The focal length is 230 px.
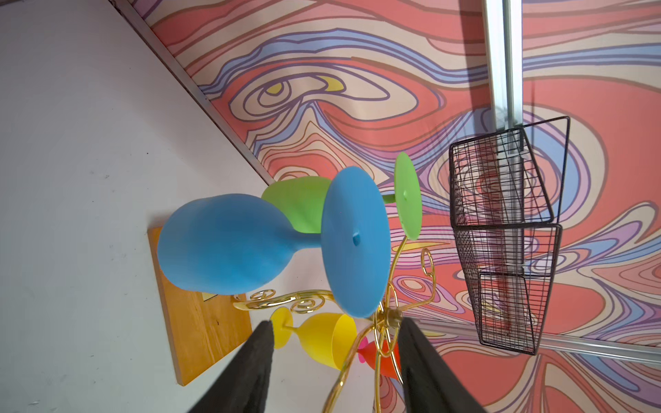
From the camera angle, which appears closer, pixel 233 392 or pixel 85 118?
pixel 233 392

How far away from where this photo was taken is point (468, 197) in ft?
1.54

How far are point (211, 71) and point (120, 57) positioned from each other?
0.12 metres

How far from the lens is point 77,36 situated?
0.977 feet

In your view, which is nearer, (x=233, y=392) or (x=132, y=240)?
(x=233, y=392)

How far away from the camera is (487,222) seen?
19.53 inches

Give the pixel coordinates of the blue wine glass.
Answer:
(229, 246)

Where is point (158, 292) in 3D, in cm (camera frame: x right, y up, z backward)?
(-25.0, -11.9, -33.1)

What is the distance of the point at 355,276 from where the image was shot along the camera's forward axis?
0.408ft

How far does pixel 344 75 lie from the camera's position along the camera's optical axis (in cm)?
36.4

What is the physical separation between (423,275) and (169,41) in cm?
78.9

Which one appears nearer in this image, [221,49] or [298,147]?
[221,49]

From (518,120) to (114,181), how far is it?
53.7 centimetres

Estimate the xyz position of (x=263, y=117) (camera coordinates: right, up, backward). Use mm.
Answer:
(-136, 157, -453)

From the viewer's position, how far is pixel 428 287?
75.3cm

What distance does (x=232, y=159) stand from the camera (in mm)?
463

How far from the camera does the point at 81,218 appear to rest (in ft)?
0.92

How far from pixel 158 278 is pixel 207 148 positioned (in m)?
0.22
